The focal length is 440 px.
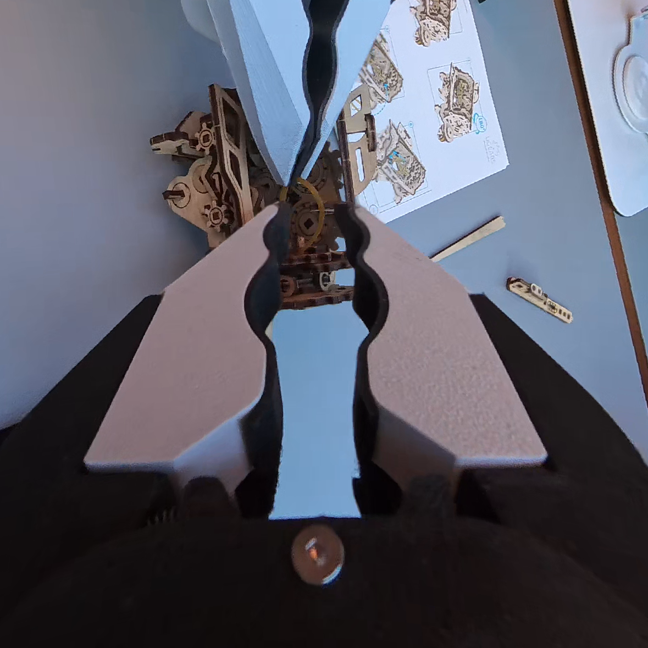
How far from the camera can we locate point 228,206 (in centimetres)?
15.9

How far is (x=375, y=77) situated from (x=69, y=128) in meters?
0.166

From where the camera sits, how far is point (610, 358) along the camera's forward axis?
0.403 meters

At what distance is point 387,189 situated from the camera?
258 millimetres

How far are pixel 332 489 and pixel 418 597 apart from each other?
21.1 cm

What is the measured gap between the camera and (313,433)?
24.7 cm

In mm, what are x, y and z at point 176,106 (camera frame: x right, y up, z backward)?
(-69, 102, -190)

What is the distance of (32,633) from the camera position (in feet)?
0.166

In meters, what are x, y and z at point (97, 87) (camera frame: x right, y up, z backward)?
(-0.097, 0.101, -0.173)

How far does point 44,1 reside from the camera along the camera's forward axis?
15.9 centimetres

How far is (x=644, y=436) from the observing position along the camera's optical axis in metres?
0.439

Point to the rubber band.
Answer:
[313,204]

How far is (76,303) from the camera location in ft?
0.595

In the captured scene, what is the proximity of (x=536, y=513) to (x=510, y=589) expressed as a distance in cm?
1.3
